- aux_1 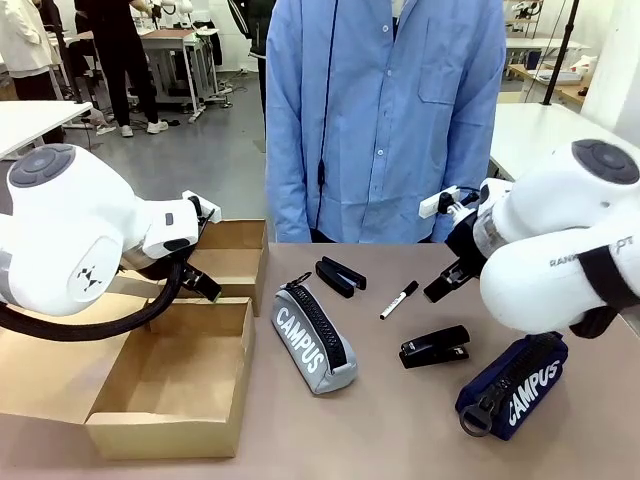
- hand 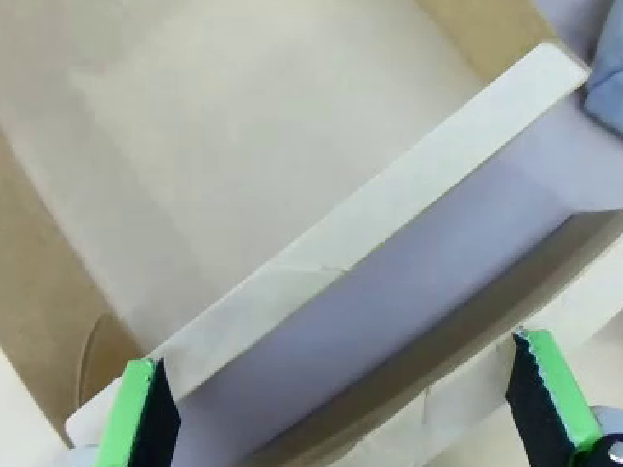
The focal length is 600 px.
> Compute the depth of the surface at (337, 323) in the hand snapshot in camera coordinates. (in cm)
Approx. 24.7 centimetres
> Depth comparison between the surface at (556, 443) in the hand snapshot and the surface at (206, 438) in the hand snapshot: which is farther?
The surface at (206, 438) in the hand snapshot
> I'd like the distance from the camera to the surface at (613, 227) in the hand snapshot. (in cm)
Approx. 16.9 centimetres
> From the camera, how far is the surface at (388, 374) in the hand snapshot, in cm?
Approx. 21.6 centimetres
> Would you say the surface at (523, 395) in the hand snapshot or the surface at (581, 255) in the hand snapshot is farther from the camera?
The surface at (581, 255) in the hand snapshot
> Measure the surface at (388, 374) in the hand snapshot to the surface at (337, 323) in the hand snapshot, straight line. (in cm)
Approx. 3.8 centimetres
